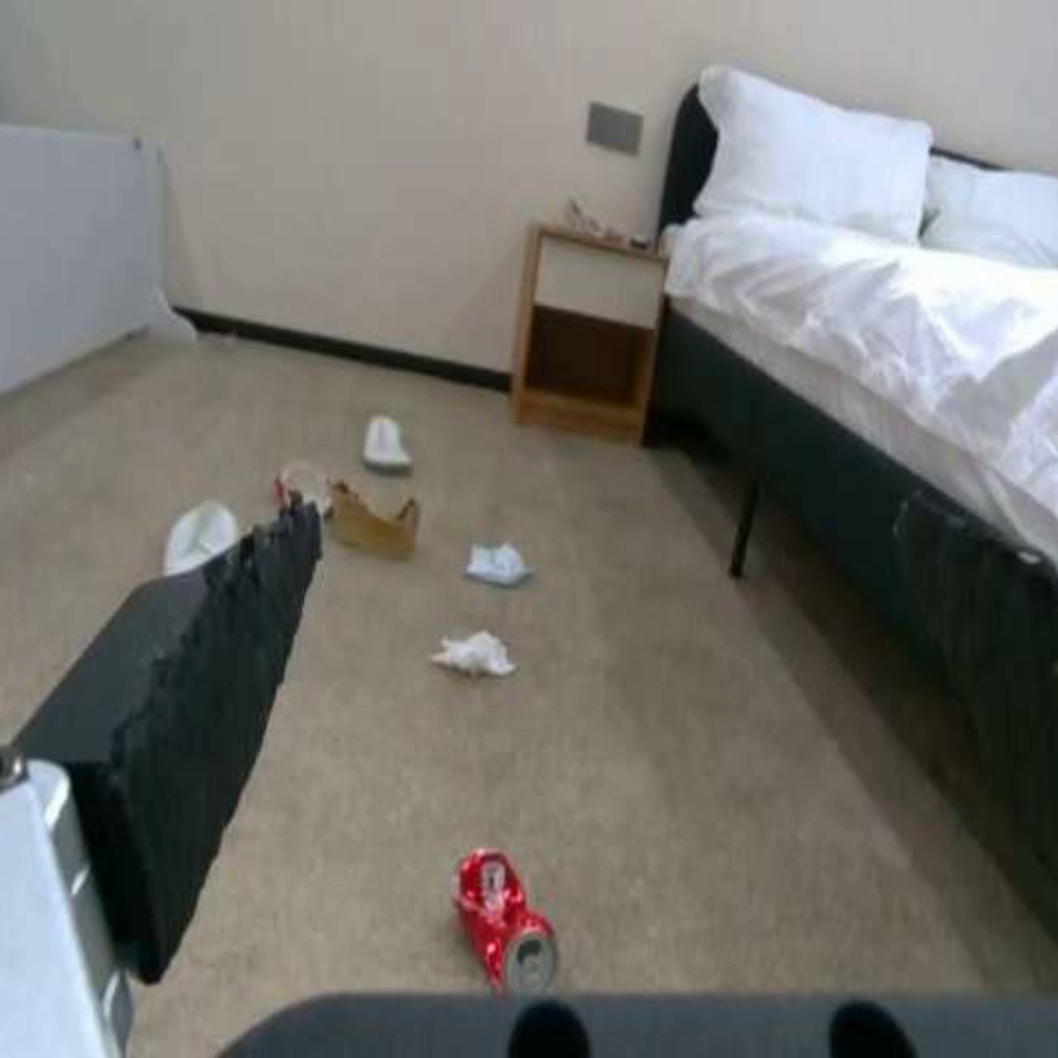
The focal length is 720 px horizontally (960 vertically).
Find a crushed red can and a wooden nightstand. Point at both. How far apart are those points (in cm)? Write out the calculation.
Crushed red can: at (513, 938), depth ≈ 62.0 cm
Wooden nightstand: at (591, 296), depth ≈ 209.4 cm
Offset in the image plane ≈ 78.9 cm
Depth offset = 209.4 - 62.0 = 147.4 cm
Straight-line distance = √(offset in the image plane² + depth offset²) = √(78.9² + 147.4²) = 167.2 cm
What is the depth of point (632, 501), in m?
1.808
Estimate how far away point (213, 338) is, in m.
2.242
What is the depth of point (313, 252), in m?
2.277
